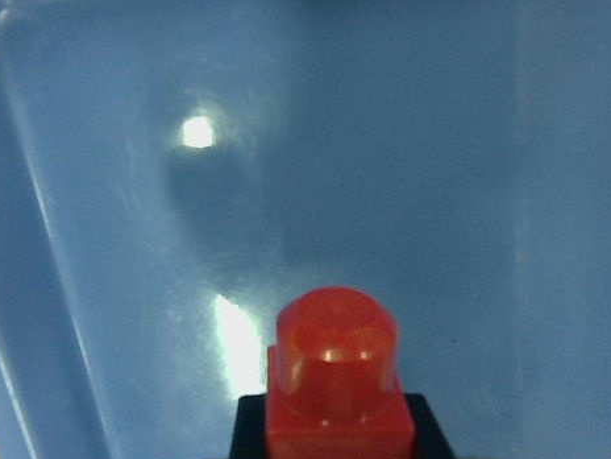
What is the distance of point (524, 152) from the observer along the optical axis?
0.20 m

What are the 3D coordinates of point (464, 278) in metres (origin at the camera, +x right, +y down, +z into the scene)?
(0.056, 0.017, 0.219)

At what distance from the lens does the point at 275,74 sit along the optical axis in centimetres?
19.3

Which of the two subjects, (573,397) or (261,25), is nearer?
(261,25)

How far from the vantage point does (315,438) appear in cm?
13.0

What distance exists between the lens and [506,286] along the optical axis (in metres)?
0.22

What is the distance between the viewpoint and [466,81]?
196mm

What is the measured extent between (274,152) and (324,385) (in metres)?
0.09

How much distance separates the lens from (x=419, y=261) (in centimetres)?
21.6

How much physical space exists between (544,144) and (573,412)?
0.351 ft

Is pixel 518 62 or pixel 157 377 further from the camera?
pixel 157 377

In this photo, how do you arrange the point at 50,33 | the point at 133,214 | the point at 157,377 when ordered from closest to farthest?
1. the point at 50,33
2. the point at 133,214
3. the point at 157,377

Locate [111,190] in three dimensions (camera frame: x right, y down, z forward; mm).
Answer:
(-66, -13, 204)

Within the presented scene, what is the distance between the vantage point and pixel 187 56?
190 millimetres

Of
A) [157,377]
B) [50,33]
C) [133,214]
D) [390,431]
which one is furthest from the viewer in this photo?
[157,377]

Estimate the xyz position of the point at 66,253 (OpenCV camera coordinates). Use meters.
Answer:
(-0.083, 0.009, 0.211)

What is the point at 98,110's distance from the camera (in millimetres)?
195

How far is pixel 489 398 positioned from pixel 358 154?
0.356ft

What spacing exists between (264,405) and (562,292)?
126mm

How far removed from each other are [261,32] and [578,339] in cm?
15.8

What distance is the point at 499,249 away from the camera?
21.5cm

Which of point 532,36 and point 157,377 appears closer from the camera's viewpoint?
point 532,36

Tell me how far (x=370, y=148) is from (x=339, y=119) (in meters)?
0.01
